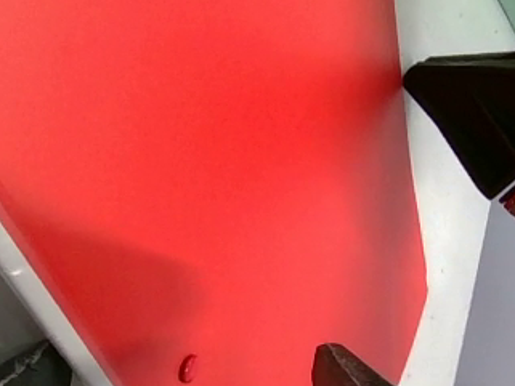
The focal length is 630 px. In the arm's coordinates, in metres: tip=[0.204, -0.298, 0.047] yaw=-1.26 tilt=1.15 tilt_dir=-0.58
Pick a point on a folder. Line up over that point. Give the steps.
Folder: pixel (190, 167)
Where the gripper would land: (136, 344)
Offset right in the image ≈ 0.027 m
Offset up in the image ≈ 0.041 m
Image right, in the arm's axes = (cos(yaw), sin(yaw)) = (cos(-1.26), sin(-1.26)) = (0.306, -0.952)
Image up, in the arm's axes = (-sin(yaw), cos(yaw)) = (0.952, 0.306)
Move = offset right * image right + offset up * image up = 0.027 * (0.306, -0.952) + 0.041 * (0.952, 0.306) = (0.047, -0.013) m
New position = tip + move = (0.204, -0.298) + (0.047, -0.013) = (0.251, -0.311) m
Distance to move = sqrt(0.047^2 + (-0.013)^2) = 0.049 m
Lined up already (within 0.02 m)? 0.049 >= 0.02, so no
